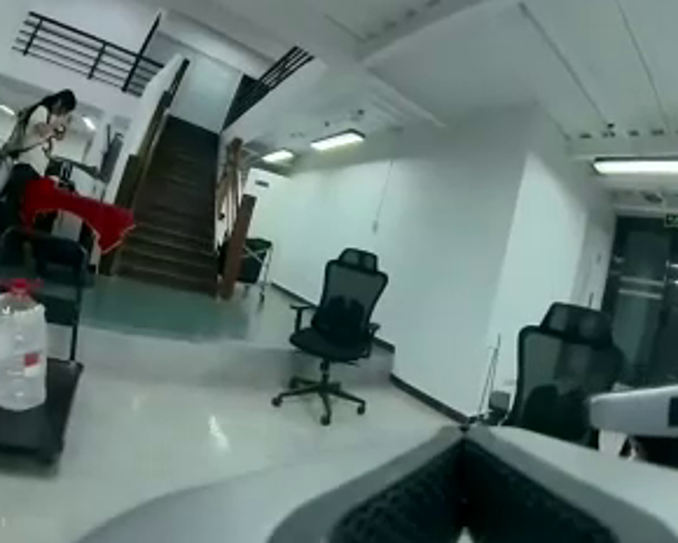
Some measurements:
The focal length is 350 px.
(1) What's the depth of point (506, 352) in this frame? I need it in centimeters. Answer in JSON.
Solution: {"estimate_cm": 273.7}
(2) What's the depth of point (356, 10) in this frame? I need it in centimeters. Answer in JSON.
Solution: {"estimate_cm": 227.7}
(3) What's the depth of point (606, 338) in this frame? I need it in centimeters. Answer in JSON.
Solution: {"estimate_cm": 127.8}
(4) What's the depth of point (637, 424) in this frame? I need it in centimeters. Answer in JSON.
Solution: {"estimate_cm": 16.7}
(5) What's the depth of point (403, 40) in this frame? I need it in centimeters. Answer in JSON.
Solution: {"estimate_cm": 216.1}
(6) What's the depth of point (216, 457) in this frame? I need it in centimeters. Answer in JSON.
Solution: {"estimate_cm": 172.7}
